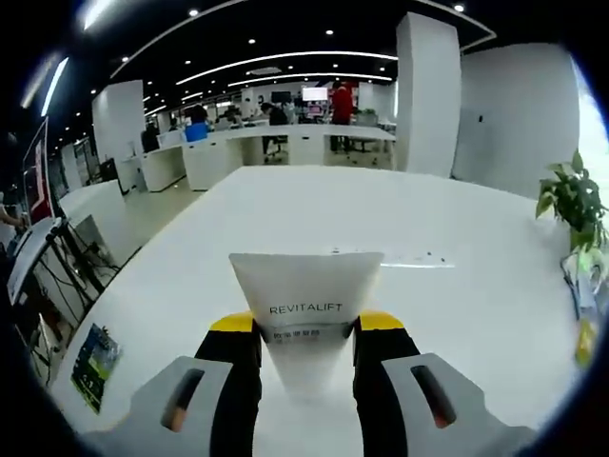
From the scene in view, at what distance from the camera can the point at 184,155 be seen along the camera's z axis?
239.5cm

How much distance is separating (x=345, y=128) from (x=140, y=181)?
3.79 m

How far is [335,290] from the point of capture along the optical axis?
0.253ft

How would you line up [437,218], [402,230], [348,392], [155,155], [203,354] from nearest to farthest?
[203,354] < [348,392] < [402,230] < [437,218] < [155,155]

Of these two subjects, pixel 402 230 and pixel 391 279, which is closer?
pixel 391 279

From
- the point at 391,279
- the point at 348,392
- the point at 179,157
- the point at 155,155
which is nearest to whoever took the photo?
the point at 348,392

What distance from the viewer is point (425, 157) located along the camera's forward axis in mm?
2124

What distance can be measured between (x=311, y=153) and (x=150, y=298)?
208.0cm

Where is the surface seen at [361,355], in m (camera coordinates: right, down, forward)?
(0.022, 0.053, 0.067)

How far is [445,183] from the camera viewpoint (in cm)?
72.6

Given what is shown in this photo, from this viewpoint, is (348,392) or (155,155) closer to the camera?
(348,392)

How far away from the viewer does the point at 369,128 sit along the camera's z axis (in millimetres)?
2778

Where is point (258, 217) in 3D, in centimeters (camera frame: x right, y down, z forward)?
(-12.2, -1.9, 50.5)

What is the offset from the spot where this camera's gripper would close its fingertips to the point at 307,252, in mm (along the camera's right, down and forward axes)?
(-8, -1, 260)

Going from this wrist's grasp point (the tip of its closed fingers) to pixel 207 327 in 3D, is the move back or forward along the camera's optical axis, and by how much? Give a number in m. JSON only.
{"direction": "forward", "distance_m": 0.115}

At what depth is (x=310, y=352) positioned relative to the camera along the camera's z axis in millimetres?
92

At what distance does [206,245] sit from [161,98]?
19.714 feet

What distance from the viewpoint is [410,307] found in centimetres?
26.5

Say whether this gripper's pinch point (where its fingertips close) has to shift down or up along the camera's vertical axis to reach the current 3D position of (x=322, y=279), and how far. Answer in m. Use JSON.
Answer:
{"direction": "up", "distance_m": 0.035}

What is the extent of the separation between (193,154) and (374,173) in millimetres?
2559

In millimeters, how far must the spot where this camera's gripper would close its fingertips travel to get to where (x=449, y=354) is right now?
233

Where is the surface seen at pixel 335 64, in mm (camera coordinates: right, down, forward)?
(845, -4667, 4441)

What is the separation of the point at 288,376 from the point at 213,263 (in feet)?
1.02

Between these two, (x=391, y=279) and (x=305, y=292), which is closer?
(x=305, y=292)

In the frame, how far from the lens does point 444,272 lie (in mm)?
314

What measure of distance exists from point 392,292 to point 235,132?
3061 mm

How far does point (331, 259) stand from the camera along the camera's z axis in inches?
2.88
